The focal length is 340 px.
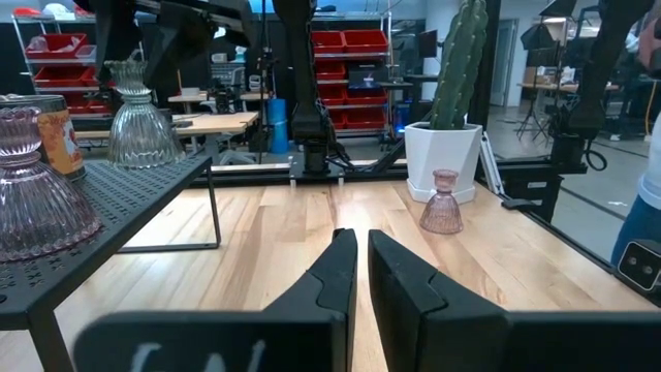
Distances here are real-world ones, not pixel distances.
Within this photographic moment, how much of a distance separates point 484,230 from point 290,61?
468mm

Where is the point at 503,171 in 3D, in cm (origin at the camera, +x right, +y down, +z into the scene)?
(39.9, -4.3, 78.0)

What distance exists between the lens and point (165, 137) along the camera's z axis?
0.312 m

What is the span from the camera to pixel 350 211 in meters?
0.614

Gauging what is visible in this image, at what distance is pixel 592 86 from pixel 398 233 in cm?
54.7

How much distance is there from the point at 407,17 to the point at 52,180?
12.988ft

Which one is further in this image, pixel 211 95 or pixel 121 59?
pixel 211 95

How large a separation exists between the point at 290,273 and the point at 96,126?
2.190 metres

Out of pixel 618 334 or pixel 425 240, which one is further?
pixel 425 240

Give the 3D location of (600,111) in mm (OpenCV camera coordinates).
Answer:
(567, -166, 702)

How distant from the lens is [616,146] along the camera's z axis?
3767mm

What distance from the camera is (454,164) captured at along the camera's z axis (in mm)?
602

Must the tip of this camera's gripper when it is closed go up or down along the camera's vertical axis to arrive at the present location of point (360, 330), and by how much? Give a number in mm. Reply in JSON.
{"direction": "down", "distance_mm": 122}

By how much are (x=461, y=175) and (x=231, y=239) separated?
415 mm

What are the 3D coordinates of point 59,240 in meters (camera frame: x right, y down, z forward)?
(-0.185, 0.034, 0.224)

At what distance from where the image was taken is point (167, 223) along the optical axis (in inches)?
22.86

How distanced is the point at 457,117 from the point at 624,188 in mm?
2975

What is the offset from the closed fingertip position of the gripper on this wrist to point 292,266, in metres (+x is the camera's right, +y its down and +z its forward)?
(-0.064, 0.084, 0.339)

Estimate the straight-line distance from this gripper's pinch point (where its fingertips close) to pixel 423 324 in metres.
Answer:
0.051

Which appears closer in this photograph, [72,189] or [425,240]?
[72,189]

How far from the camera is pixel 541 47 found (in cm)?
377.7

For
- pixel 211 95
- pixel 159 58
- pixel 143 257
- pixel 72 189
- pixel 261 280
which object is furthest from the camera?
pixel 211 95

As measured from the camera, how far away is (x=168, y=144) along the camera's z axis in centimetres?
31.4

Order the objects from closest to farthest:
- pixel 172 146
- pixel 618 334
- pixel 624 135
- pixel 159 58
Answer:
1. pixel 618 334
2. pixel 159 58
3. pixel 172 146
4. pixel 624 135

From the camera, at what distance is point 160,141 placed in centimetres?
30.8

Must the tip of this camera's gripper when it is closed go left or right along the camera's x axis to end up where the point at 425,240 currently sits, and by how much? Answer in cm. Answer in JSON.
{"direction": "right", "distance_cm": 12.8}

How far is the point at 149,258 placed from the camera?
473 millimetres
